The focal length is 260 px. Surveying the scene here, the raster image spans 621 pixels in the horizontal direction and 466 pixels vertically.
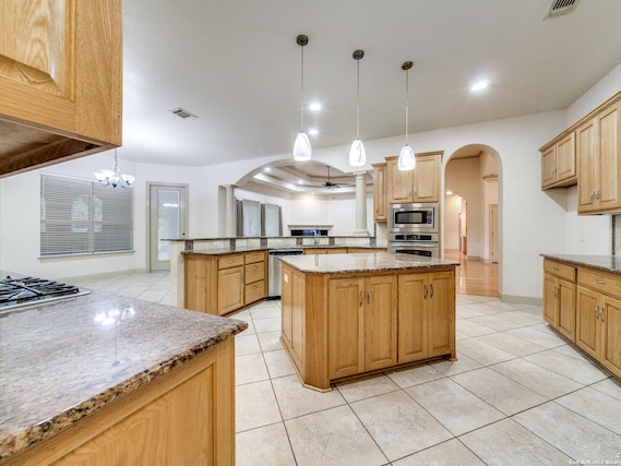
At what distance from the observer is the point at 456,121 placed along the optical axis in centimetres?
402

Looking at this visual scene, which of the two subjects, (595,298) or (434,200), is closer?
(595,298)

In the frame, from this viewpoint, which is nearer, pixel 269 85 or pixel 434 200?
pixel 269 85

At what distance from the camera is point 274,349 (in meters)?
2.55

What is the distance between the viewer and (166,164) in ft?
21.5

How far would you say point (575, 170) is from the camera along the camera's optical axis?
116 inches

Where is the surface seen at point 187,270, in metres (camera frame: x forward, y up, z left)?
(3.56, -0.51, 1.69)

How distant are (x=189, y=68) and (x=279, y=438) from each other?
337cm

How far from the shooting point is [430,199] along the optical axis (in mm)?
4038

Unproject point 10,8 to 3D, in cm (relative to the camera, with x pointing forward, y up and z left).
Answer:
(51, 44, 59)

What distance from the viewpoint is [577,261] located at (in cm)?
236

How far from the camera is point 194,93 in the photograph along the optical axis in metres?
3.24

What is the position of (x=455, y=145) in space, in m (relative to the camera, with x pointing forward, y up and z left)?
(4.21, 1.43, -2.38)

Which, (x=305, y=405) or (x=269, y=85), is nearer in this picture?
(x=305, y=405)

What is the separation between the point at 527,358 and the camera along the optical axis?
7.59ft

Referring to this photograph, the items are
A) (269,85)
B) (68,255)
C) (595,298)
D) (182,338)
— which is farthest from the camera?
(68,255)

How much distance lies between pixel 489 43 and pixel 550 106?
6.77 feet

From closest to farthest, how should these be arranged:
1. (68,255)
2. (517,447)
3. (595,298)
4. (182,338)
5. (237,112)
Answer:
(182,338) < (517,447) < (595,298) < (237,112) < (68,255)

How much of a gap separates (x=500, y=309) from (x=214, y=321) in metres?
4.20

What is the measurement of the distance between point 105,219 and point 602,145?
321 inches

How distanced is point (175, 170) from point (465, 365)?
7134 mm

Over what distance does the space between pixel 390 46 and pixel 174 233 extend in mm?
6377

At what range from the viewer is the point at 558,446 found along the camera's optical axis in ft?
4.54
